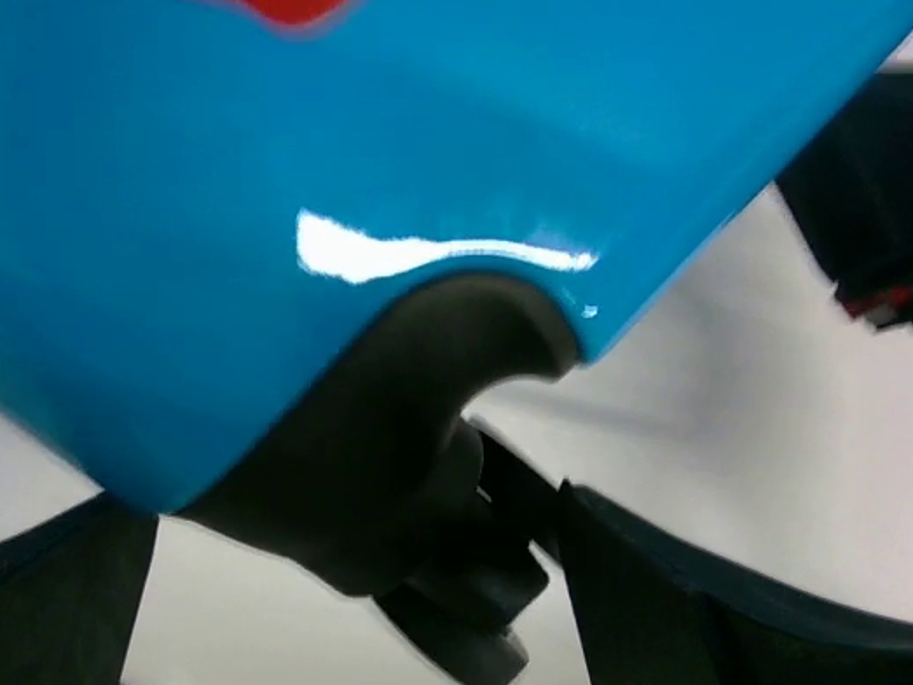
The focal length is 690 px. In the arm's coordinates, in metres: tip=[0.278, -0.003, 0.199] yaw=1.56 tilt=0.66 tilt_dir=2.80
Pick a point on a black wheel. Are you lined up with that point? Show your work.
Black wheel: pixel (433, 582)
Spot straight below the gripper: (356, 494)
Error right in the image ≈ 0.014 m
Error up in the image ≈ -0.018 m
Image right, in the arm's axes = (cos(yaw), sin(yaw)) = (cos(1.56), sin(1.56)) = (0.011, 1.000)
Image up, in the arm's axes = (-sin(yaw), cos(yaw)) = (-1.000, 0.011)
Move = error right × image right + error up × image up = 0.014 × (0.011, 1.000) + (-0.018) × (-1.000, 0.011) = (0.018, 0.014) m
New position = tip + move = (0.278, -0.003) + (0.018, 0.014) = (0.296, 0.011) m
Distance to move = √(0.018² + 0.014²) = 0.023 m
Lined up (within 0.02 m)? 0.023 ≥ 0.02, so no
